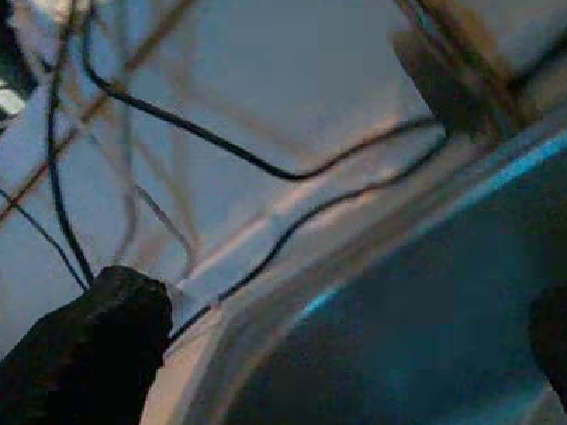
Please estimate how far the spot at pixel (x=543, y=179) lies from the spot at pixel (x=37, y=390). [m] 0.299 m.
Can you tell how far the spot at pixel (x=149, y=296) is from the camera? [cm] 9.6 cm.
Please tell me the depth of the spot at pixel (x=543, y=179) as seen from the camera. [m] 0.306 m.
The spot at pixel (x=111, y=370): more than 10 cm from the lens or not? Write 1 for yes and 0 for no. 0
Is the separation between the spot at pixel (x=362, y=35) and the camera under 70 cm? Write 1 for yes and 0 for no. 1
